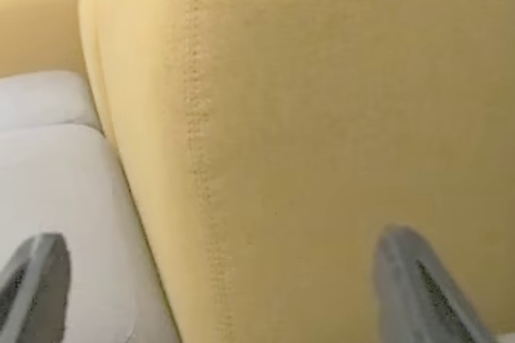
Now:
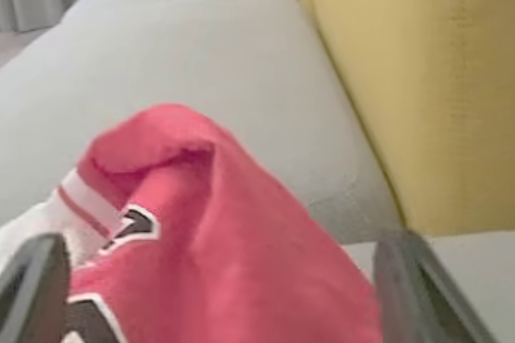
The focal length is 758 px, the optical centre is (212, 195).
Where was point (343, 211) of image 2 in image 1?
out of view
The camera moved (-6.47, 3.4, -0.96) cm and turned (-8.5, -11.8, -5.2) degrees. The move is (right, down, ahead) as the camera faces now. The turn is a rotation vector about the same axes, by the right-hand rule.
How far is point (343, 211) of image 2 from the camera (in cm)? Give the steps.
In image 1: out of view, so can't triangulate
Depth ≈ 64.2 cm
